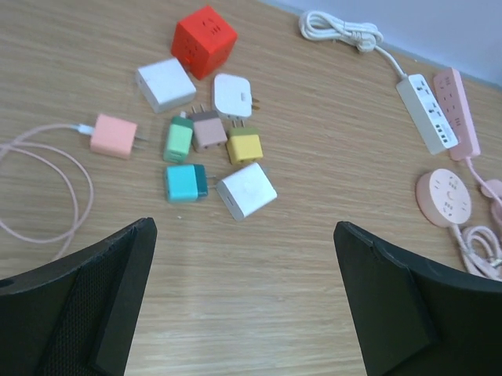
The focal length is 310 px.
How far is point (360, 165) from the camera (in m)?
0.51
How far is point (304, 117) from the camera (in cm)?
49.2
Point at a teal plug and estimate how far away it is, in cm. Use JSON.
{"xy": [178, 141], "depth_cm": 35.2}
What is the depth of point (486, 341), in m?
0.06
